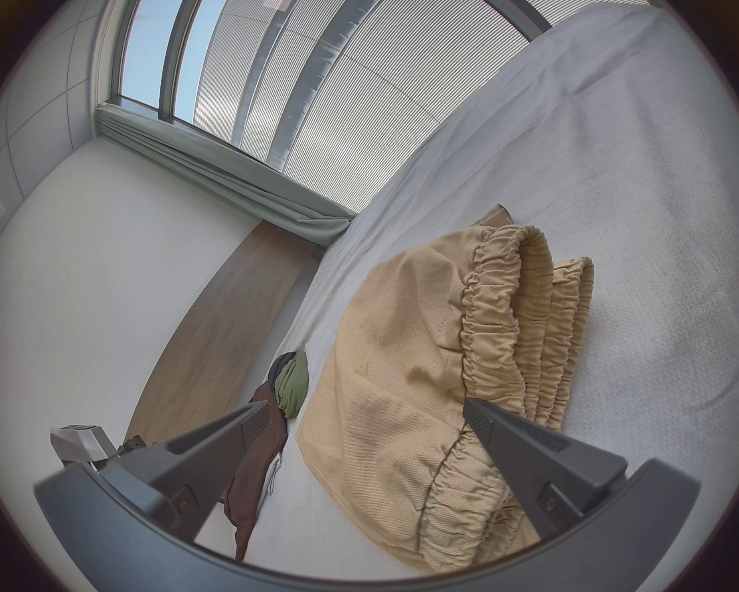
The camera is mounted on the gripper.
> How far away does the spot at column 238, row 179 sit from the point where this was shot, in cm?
97.6
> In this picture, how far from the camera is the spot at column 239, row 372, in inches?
31.5
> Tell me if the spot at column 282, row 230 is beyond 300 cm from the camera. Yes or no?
No
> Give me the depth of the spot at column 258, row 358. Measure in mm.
878
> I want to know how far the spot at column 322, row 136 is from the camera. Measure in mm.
867
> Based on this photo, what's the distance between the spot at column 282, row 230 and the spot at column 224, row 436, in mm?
1385
